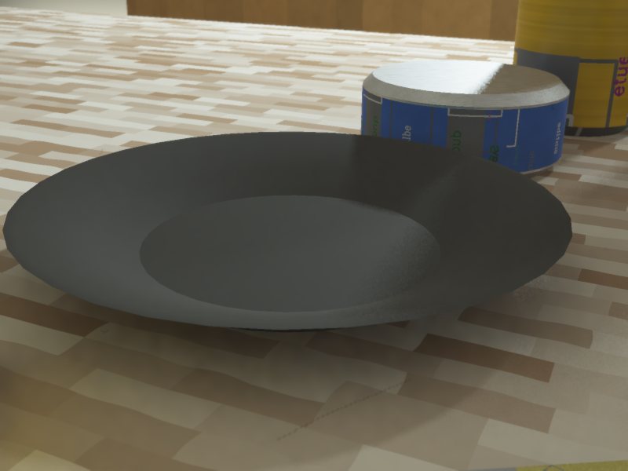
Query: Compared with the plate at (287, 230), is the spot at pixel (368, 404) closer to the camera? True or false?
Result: True
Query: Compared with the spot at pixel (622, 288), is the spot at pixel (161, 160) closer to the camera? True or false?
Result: False
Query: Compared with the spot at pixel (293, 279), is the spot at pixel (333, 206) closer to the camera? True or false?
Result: False
